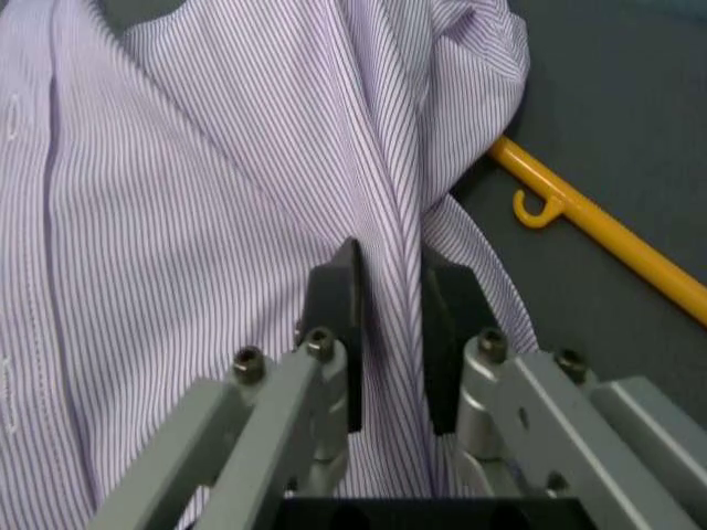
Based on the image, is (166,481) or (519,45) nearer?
(166,481)

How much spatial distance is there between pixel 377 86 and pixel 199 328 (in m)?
0.103

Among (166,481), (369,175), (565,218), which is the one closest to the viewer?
(166,481)

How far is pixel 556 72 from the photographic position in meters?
0.223

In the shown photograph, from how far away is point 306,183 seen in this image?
15.4 cm

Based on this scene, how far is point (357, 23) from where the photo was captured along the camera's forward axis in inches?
6.20

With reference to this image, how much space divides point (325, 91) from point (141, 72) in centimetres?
8.9

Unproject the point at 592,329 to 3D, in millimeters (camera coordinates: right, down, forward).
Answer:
(115, 22, 170)

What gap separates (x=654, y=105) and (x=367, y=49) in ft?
0.613

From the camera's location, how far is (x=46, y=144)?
0.550ft

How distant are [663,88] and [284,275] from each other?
0.804 feet

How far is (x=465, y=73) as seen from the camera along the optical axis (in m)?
0.176

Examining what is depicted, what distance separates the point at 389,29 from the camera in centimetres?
15.0

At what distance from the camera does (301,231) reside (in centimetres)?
15.3

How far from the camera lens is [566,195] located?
0.182 m

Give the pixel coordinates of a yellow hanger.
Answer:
(602, 231)

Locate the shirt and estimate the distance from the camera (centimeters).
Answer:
[167,187], 15.8 centimeters

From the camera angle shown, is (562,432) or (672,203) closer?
(562,432)

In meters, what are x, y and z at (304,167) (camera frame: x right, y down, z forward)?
(-0.020, -0.033, 0.155)
